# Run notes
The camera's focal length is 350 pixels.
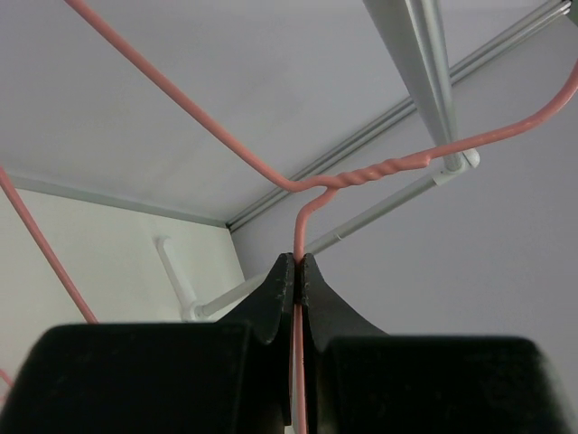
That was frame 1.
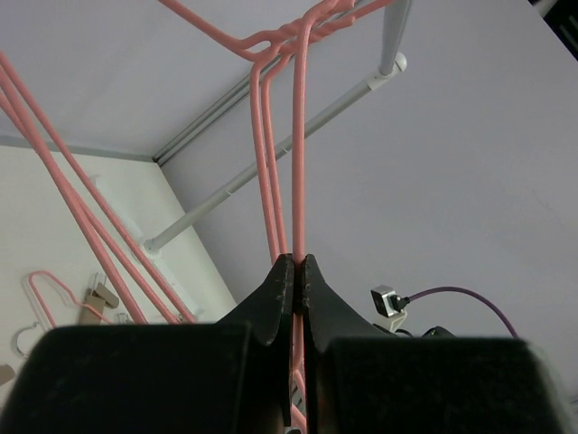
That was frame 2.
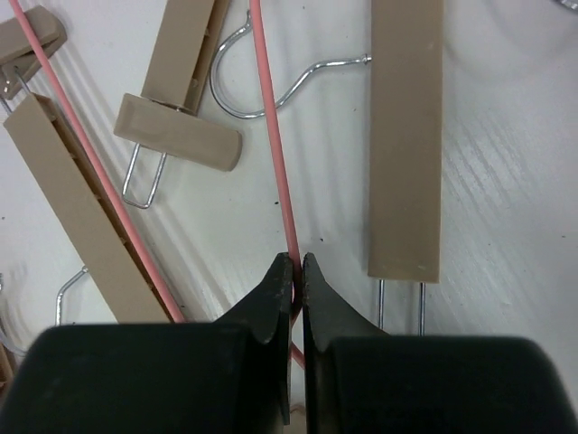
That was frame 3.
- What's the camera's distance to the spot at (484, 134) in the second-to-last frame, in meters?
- Depth: 0.768 m.
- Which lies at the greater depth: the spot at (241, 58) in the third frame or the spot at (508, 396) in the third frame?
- The spot at (241, 58) in the third frame, it's more distant.
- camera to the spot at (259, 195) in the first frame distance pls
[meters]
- The depth is 1.003 m.
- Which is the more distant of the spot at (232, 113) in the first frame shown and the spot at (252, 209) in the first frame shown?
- That's the spot at (252, 209) in the first frame shown.
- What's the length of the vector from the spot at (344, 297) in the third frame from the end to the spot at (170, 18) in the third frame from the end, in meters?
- 0.678 m
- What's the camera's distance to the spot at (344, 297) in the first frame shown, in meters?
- Estimated at 0.870 m.
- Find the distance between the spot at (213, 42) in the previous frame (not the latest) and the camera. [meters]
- Approximately 0.728 m.
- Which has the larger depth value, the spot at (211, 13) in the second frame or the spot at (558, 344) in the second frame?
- It would be the spot at (558, 344) in the second frame.
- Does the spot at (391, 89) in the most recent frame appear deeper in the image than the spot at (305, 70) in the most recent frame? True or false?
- False
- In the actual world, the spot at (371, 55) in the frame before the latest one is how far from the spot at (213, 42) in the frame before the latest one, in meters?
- Close to 0.367 m.
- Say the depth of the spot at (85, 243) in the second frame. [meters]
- Approximately 0.637 m.
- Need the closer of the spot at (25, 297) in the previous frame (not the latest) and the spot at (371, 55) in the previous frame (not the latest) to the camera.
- The spot at (25, 297) in the previous frame (not the latest) is closer to the camera.
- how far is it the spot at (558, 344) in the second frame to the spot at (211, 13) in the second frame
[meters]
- About 0.981 m.
